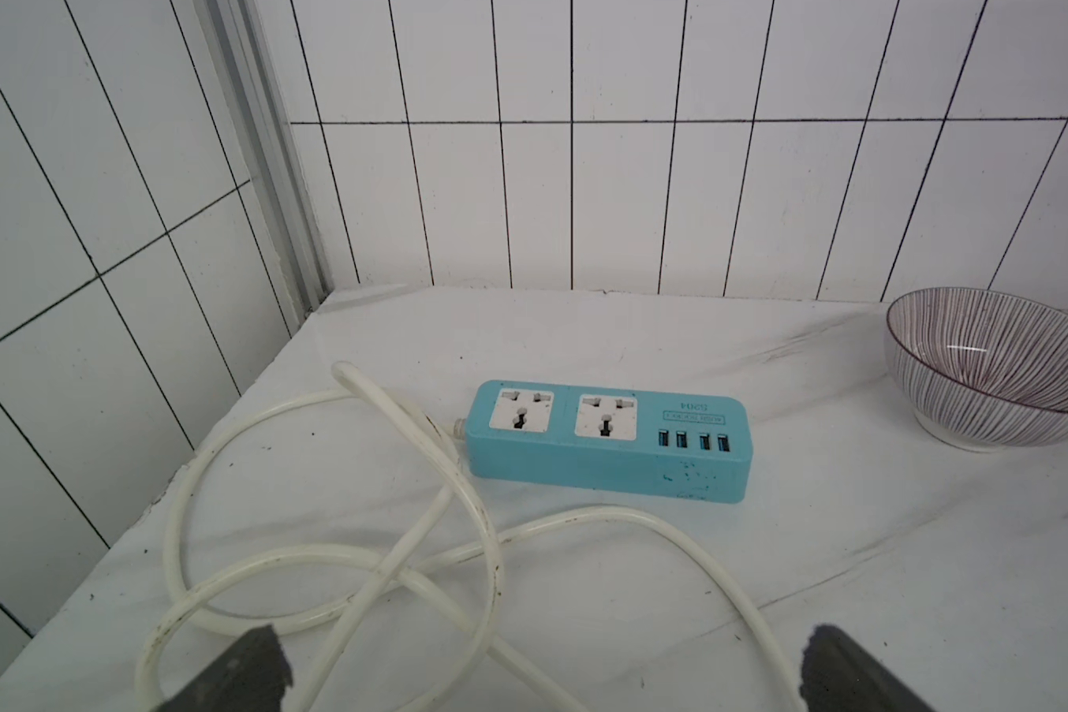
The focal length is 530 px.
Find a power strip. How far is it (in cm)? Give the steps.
Position in the image: (562, 434)
Edges: (464, 424), (751, 452)
Size in the image = sqrt((751 - 464)**2 + (452 - 424)**2) = 288 px
Actual size ~ 15.1 cm
Distance from the camera = focal length * actual size / size in the image = 530 * 15.1 / 288 = 27.8 cm
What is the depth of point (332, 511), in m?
0.29
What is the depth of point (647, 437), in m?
0.28
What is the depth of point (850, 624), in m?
0.23
